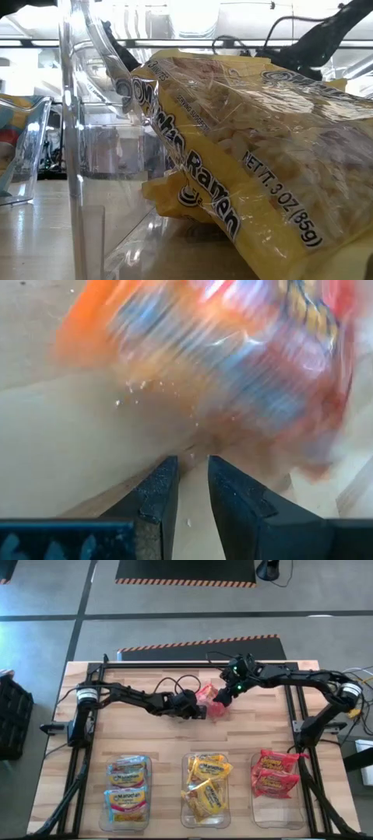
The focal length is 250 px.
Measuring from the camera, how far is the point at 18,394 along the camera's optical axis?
0.074 m

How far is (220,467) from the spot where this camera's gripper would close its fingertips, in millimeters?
20

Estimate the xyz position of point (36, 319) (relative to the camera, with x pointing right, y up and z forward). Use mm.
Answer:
(-50, 33, 80)

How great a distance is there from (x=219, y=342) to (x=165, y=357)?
32mm

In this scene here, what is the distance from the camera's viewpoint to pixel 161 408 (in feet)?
0.344

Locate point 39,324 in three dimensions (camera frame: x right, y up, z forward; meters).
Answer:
(-0.049, 0.032, 0.080)

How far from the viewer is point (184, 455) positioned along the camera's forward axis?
0.357 ft

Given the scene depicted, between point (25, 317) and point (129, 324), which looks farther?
point (129, 324)

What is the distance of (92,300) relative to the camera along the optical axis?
92mm

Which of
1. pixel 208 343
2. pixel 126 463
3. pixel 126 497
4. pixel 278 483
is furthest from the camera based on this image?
pixel 278 483

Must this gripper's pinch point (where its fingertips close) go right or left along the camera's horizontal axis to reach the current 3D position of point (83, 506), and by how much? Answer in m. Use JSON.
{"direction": "left", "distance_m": 0.038}

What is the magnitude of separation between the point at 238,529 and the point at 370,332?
26.0cm

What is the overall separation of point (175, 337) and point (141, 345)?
0.018 metres

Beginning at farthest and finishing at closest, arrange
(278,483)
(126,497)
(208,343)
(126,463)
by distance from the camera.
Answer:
(278,483) → (208,343) → (126,463) → (126,497)

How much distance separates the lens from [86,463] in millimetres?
85

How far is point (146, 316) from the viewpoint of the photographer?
0.103m

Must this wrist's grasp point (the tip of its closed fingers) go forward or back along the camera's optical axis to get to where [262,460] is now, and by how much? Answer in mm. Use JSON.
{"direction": "forward", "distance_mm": 27}

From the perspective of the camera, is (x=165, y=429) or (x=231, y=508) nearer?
(x=231, y=508)

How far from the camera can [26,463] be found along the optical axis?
7.4cm

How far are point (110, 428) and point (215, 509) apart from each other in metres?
0.048

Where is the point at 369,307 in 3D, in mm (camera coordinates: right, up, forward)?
(172, 106, 248)

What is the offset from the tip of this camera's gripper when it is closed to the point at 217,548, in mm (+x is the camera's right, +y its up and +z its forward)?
(12, -40, 9)

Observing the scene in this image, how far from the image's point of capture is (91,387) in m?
0.088

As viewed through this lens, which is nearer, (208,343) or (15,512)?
(15,512)

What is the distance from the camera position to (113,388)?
9.3cm
